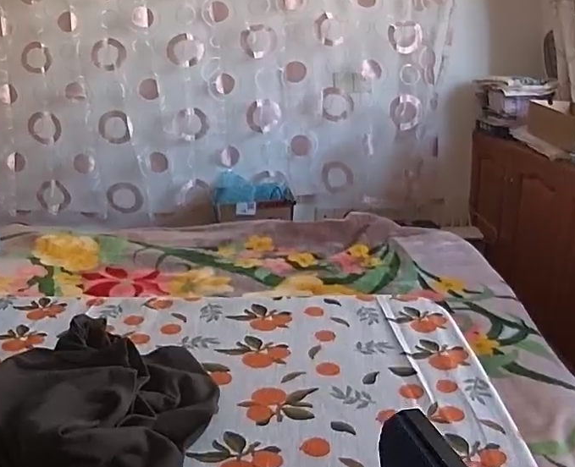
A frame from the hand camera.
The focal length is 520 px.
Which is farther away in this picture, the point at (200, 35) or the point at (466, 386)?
The point at (200, 35)
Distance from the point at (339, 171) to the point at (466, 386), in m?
Approx. 1.84 m
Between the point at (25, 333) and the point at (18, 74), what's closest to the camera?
The point at (25, 333)
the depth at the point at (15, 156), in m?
Approx. 2.04 m
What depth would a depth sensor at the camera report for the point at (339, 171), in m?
Approx. 2.21 m
